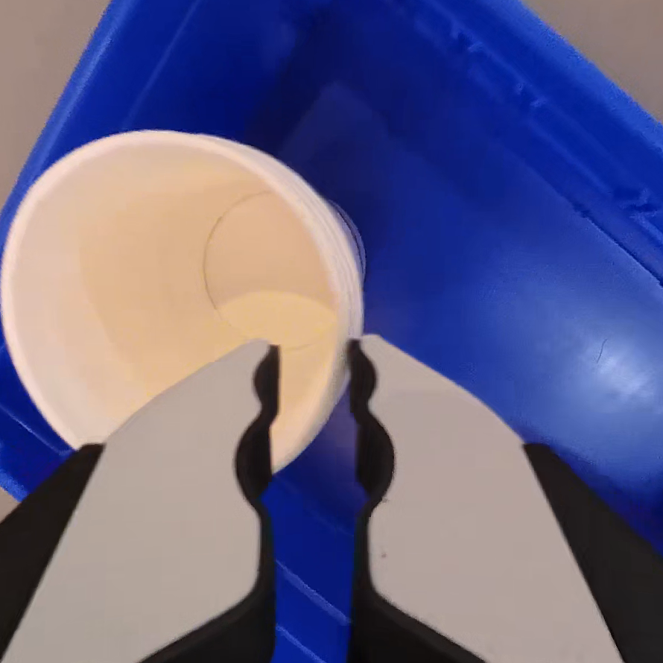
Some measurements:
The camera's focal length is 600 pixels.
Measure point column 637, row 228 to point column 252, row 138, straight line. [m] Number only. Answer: 0.156
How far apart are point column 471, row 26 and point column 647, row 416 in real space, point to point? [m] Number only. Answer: 0.180
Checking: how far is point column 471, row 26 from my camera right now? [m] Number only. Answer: 0.169
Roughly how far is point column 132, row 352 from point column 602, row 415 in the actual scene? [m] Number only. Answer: 0.202
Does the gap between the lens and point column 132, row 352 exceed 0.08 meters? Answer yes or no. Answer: yes
